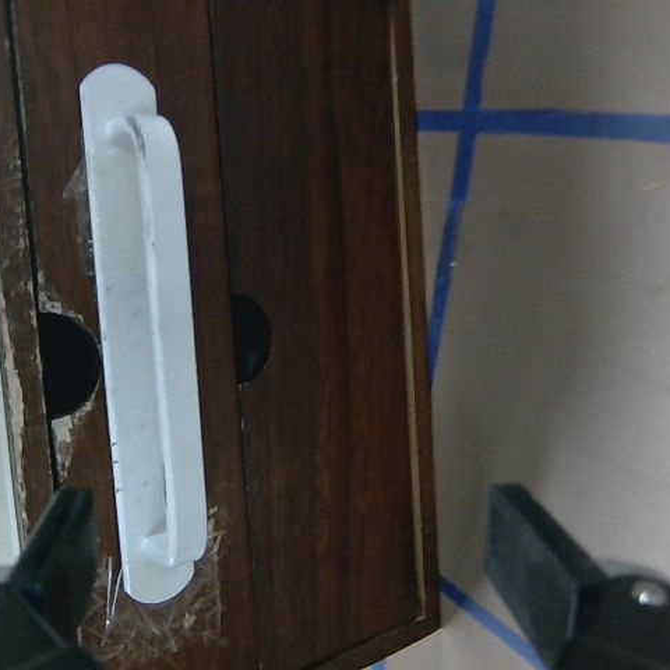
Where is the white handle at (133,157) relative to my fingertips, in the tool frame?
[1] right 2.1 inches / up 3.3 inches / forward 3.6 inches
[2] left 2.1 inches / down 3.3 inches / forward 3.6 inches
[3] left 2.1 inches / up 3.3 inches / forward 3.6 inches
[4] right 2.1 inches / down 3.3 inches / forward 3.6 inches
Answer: 3
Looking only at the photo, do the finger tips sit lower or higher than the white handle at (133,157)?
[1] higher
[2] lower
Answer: 2
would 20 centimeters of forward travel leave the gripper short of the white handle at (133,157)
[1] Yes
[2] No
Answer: 2
